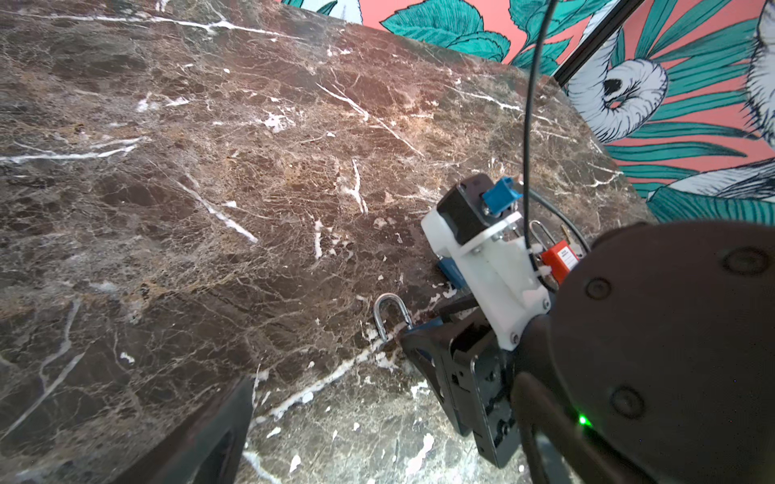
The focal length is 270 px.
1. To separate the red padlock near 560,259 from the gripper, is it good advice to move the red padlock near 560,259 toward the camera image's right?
yes
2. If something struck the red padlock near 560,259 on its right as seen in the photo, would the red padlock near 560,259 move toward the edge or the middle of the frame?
the middle
